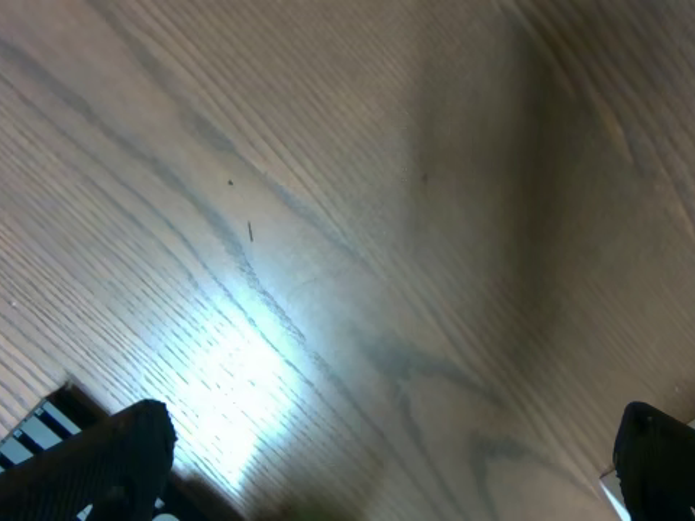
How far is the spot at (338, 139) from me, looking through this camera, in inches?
around 12.4 inches
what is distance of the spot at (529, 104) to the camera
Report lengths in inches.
around 12.1 inches
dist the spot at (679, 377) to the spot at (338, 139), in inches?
around 11.8 inches
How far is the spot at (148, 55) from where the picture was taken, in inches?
around 12.3 inches
